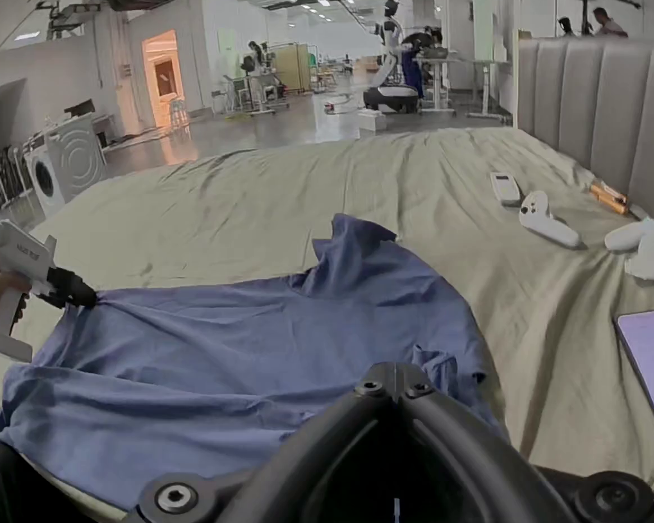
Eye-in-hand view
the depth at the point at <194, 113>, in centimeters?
Roughly 654.6 cm.

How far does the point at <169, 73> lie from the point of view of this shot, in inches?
About 241.8 in from the camera.

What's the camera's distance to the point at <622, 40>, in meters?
Estimated at 0.339 m.

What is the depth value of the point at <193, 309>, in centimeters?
42.9 cm or so.

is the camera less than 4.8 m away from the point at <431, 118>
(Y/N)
Y

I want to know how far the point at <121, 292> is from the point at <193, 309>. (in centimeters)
They're about 18.3 cm apart.

